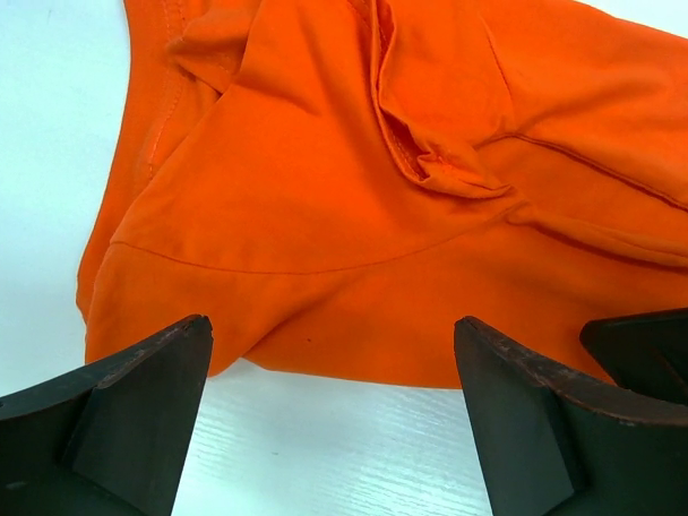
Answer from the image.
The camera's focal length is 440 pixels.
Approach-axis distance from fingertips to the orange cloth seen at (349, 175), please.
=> Approx. 4.2in.
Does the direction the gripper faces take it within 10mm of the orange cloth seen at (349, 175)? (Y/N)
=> N.
